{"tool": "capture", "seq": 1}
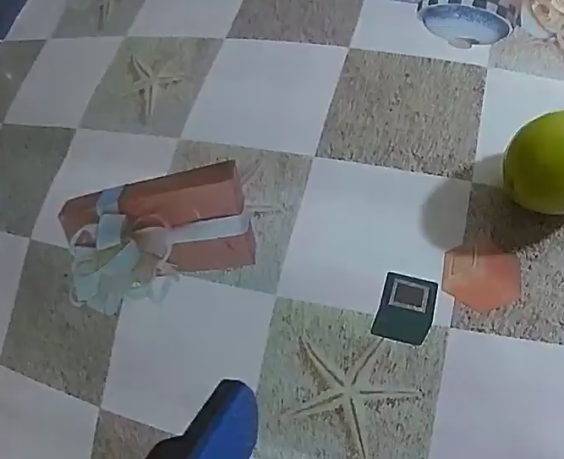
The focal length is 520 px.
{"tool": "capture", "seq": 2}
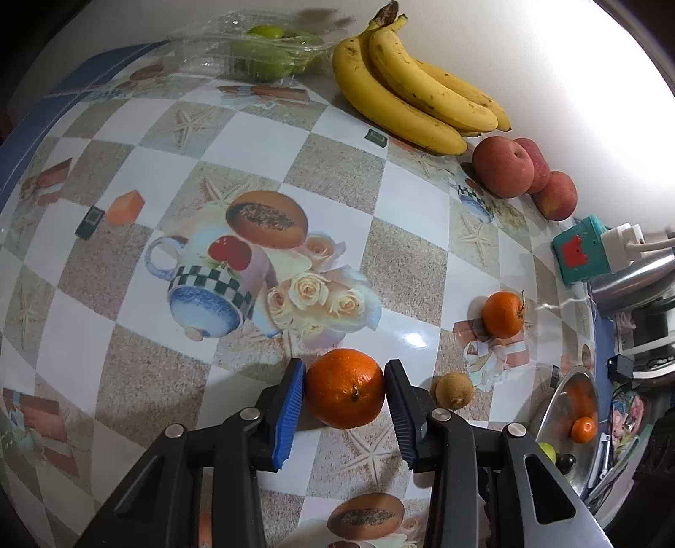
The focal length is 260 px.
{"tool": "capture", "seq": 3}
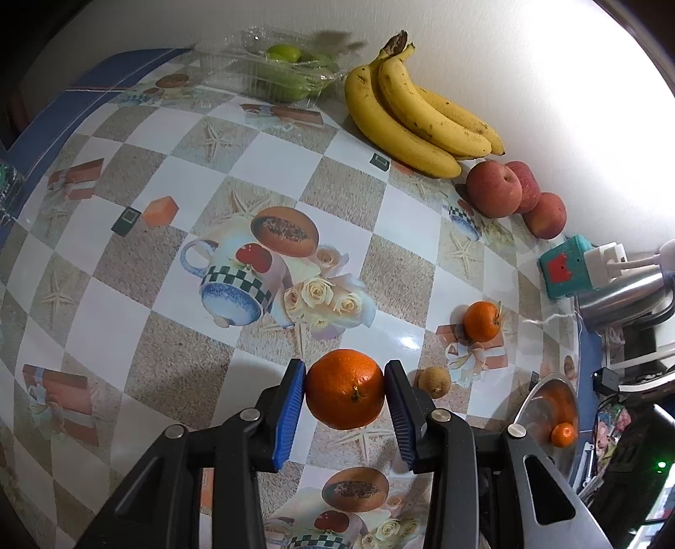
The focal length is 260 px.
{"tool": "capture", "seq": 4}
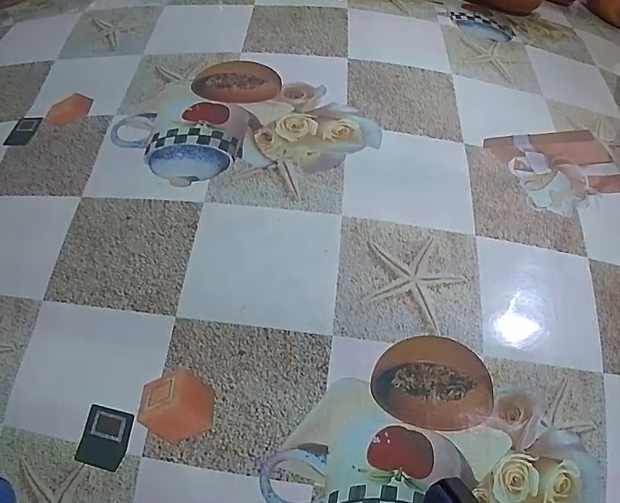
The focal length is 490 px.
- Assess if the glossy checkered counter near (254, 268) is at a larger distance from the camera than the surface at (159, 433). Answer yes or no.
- yes
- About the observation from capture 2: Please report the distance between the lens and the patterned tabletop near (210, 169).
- 14.4 centimeters
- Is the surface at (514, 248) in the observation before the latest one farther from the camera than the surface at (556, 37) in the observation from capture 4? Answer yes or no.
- no
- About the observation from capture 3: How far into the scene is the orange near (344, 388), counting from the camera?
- 10.2 centimeters
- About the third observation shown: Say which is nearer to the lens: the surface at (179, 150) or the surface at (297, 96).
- the surface at (179, 150)
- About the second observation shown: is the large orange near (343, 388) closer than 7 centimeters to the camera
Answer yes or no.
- no
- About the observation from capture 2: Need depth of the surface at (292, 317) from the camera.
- 13.9 centimeters
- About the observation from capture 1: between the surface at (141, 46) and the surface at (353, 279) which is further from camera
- the surface at (141, 46)
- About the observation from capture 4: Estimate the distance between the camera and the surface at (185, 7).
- 32.3 centimeters
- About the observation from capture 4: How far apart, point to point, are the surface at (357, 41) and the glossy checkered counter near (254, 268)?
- 18.1 centimeters
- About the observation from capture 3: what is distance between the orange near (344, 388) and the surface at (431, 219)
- 19.7 centimeters
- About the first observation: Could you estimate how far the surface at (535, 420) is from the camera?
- 15.7 centimeters
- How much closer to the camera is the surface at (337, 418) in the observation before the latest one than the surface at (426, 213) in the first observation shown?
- 9.2 centimeters
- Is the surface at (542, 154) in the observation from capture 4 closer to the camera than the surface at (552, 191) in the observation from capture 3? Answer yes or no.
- yes
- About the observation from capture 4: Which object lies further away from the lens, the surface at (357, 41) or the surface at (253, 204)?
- the surface at (357, 41)
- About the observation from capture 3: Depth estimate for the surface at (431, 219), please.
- 23.6 centimeters
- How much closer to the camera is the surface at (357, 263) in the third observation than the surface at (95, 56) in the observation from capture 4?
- 9.8 centimeters
